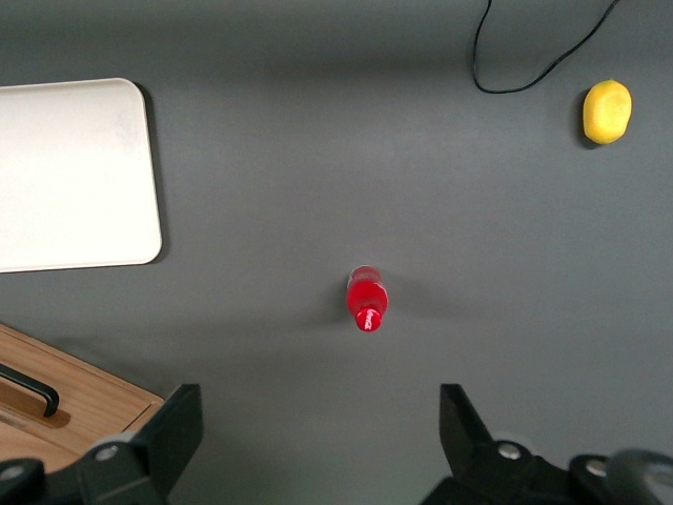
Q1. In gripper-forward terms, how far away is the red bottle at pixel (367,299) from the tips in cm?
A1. 30.4 cm.

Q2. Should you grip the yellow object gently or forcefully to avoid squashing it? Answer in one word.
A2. Gently

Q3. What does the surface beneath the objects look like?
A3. A plain, smooth grey surface

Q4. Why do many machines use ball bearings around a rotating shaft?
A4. Ball bearings reduce friction so the shaft can turn smoothly with less wear.

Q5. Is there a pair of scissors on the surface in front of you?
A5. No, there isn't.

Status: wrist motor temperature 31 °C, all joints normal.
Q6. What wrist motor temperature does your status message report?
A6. 31 °C

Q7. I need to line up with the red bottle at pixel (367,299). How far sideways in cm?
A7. 3.7 cm right.

